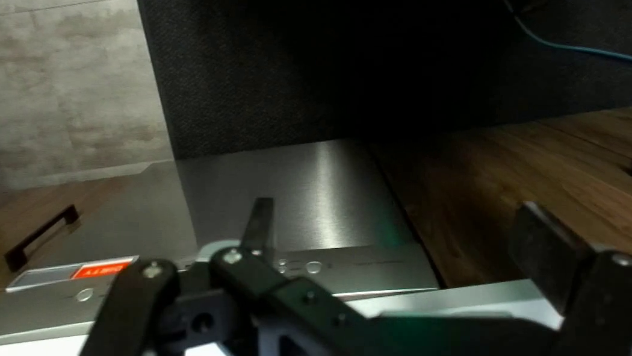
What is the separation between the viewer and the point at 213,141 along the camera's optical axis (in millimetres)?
1255

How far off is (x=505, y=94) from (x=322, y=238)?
0.852m

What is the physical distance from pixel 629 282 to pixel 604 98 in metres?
1.396

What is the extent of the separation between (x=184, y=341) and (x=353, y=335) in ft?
0.177

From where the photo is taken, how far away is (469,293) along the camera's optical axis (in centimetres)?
49.6

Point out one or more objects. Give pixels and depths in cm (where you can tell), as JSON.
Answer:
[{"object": "cable", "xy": [601, 52]}, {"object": "floor", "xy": [54, 88], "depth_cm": 120.4}, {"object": "dishwasher", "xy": [306, 191], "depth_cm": 85.1}, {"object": "mat", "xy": [259, 70], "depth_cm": 120.3}, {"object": "handle", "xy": [41, 234], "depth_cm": 81.2}]

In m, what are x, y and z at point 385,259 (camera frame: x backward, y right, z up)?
(-0.576, 0.090, -0.105)

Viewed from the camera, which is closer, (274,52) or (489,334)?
(489,334)

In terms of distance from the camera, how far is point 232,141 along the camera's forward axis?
1.256 metres

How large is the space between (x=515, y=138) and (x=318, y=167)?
0.499 m

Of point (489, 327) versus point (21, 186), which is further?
point (21, 186)

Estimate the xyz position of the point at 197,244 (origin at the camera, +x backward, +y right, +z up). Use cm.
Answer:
(-68.8, -18.6, -10.3)

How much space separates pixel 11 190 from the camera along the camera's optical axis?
4.091 ft

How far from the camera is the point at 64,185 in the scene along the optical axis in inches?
47.89

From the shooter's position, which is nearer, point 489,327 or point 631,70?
point 489,327

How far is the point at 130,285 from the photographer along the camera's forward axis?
0.101 meters

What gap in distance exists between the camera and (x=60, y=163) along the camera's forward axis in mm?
1270

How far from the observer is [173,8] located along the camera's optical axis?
3.782 feet
